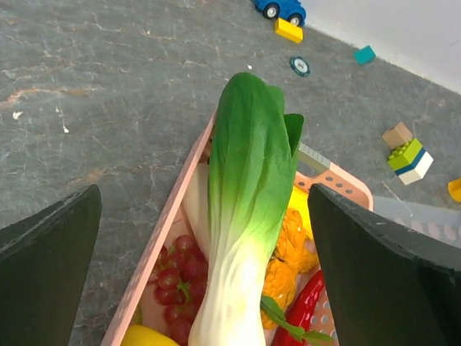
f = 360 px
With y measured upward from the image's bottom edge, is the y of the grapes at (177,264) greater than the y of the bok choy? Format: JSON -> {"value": "no"}
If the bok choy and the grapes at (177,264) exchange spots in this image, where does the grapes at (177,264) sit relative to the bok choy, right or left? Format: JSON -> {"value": "right"}
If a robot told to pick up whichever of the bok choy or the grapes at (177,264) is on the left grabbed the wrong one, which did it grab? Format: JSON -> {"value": "the bok choy"}
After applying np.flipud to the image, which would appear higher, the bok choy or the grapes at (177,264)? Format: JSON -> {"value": "the grapes"}
